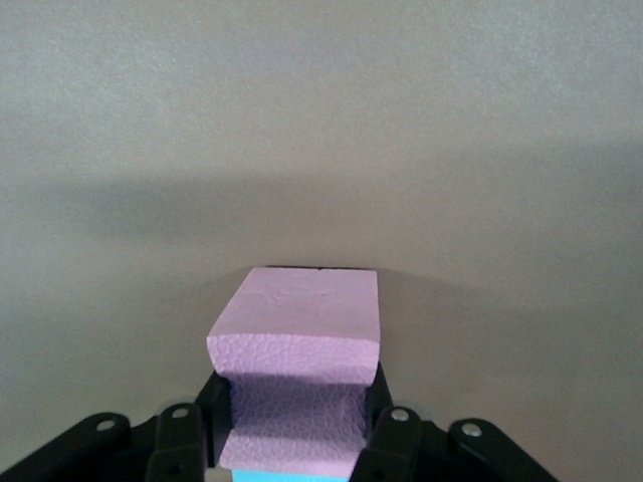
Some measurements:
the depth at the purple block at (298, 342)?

~132 millimetres

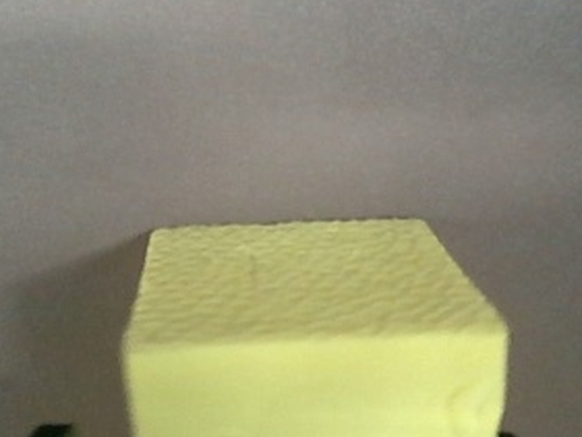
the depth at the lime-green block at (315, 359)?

~121 millimetres

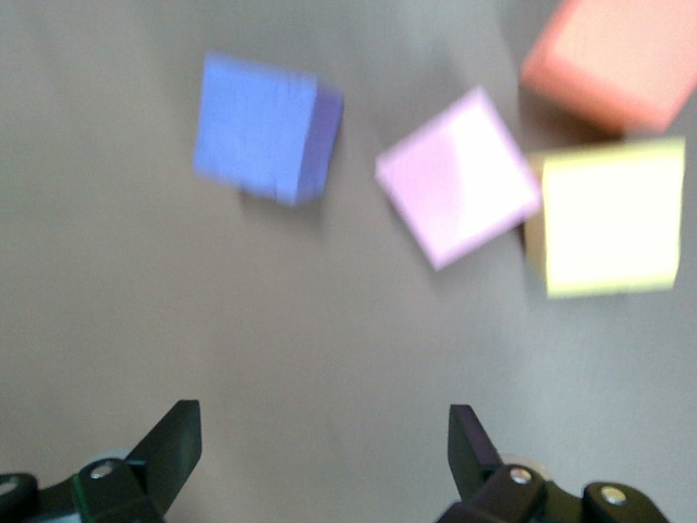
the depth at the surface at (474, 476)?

~118 millimetres

